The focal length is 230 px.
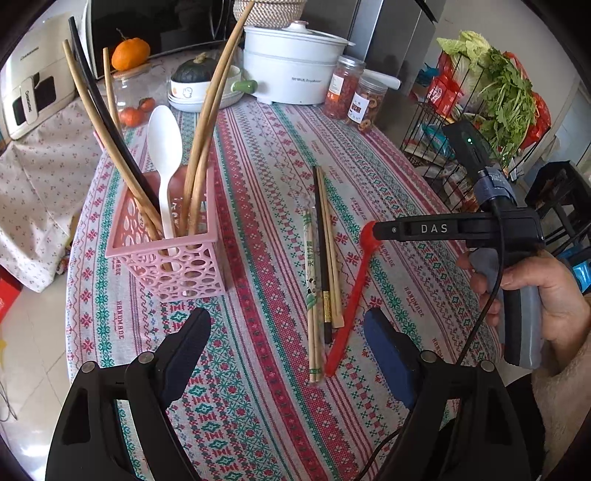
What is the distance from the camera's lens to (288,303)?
215 mm

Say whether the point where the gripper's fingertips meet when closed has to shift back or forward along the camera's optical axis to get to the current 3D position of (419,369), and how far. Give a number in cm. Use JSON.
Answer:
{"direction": "back", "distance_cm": 6.6}

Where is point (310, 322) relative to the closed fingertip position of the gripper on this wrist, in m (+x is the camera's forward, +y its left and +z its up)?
(0.073, -0.020, -0.033)

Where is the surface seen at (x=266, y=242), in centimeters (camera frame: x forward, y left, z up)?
(24.7, 2.4, 0.8)

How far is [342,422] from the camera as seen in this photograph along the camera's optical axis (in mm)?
156

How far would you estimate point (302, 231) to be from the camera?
263 mm

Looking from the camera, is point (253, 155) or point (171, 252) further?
point (253, 155)

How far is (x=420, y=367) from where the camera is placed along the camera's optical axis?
0.066 meters

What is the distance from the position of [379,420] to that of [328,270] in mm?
167

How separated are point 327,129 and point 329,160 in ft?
0.352

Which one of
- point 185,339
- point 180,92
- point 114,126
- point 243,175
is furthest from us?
point 180,92

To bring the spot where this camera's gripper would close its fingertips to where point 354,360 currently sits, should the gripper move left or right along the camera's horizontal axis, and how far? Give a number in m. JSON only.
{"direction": "right", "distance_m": 0.062}

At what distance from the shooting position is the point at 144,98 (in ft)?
1.115

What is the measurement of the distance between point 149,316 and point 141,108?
0.441 m

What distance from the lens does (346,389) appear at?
0.175 metres

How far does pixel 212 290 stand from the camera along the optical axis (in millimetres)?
198

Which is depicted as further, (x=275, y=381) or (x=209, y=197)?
(x=275, y=381)

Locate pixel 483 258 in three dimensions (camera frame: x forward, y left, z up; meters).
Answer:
(0.120, -0.142, -0.006)

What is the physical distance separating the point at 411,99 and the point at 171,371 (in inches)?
108.17

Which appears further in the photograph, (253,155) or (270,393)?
(253,155)

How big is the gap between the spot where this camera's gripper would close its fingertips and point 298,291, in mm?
93

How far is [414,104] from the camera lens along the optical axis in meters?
1.764

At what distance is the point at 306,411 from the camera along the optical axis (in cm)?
16.3

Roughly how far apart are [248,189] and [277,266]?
115 millimetres

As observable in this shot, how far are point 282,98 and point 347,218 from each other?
0.319 m

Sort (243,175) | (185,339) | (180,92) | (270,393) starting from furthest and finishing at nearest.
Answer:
(180,92)
(243,175)
(270,393)
(185,339)

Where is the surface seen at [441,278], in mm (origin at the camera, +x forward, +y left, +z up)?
(250, -203, -38)
